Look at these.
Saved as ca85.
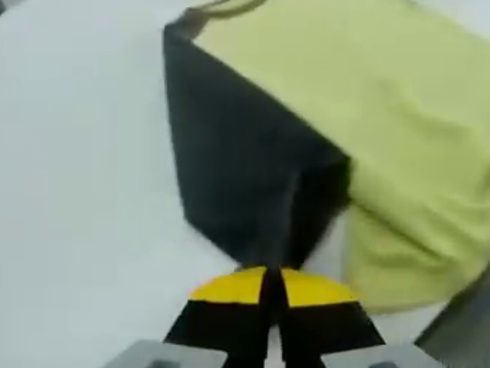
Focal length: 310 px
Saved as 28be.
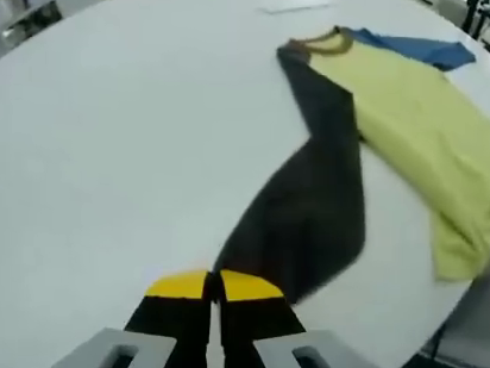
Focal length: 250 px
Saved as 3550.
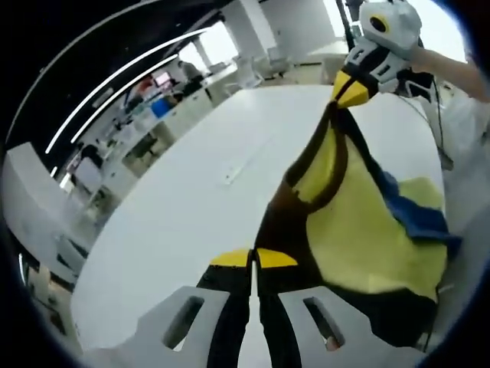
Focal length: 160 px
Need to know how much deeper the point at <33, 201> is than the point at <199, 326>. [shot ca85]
Depth difference is 176 mm.

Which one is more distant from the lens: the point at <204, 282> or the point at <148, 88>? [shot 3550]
It would be the point at <148, 88>.

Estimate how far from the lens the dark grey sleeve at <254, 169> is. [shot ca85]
The depth is 216 mm.

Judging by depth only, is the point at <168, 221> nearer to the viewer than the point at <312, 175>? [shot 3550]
no

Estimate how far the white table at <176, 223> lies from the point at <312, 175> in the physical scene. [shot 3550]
It's about 413 mm.

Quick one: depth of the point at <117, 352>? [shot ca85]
182 mm from the camera.

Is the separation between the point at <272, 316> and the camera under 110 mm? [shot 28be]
yes

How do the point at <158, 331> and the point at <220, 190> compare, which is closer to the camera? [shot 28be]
The point at <158, 331> is closest.

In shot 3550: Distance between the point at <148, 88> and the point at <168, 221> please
Close to 6169 mm.

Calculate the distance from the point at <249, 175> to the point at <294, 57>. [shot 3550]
That's roughly 4962 mm.

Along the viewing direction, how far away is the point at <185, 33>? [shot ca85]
About 341 mm from the camera.

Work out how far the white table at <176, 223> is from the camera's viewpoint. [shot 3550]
429 mm.

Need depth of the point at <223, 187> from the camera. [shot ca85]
Roughly 221 mm.

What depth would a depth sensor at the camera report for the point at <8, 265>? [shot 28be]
About 186 mm from the camera.

